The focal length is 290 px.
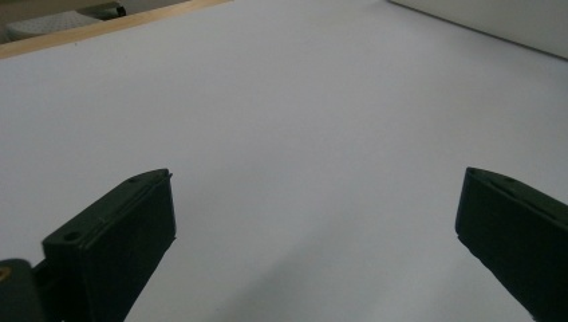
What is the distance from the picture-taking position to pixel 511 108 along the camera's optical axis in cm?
25.2

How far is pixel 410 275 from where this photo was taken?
0.488 feet

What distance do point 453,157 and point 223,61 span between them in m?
0.225

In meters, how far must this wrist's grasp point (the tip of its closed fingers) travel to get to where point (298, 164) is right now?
0.088

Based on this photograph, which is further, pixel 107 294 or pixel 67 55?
pixel 67 55

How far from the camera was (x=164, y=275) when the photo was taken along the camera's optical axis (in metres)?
0.145

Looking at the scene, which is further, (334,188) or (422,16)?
(422,16)

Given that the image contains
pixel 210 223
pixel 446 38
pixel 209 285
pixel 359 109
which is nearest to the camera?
pixel 209 285

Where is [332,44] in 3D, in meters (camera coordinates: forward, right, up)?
(0.322, 0.056, 0.128)

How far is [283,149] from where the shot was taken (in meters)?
0.209

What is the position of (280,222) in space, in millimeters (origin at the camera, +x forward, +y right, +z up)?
(168, -1, -36)

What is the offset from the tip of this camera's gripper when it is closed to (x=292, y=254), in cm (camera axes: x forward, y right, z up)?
(4.3, -0.5, -4.4)

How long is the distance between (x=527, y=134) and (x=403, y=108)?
0.314ft

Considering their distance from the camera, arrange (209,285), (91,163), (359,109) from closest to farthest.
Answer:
(209,285) < (91,163) < (359,109)

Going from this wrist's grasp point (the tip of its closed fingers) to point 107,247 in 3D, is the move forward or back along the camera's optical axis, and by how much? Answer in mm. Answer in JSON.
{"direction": "back", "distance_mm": 52}

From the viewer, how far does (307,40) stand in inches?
12.90

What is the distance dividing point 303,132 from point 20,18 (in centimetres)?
133.9

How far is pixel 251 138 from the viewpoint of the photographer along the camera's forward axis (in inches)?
8.48

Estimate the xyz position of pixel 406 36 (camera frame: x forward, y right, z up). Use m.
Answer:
(0.343, 0.147, 0.147)

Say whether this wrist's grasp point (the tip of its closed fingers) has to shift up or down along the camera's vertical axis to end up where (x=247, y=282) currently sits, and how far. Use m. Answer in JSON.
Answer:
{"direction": "down", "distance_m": 0.054}

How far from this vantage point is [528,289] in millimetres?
69

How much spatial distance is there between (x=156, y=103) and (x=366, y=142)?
0.174 metres

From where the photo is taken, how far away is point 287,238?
162 millimetres

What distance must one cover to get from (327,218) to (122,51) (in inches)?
10.85

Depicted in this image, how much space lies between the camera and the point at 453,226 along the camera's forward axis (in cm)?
17.0

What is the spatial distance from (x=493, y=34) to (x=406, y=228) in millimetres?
313
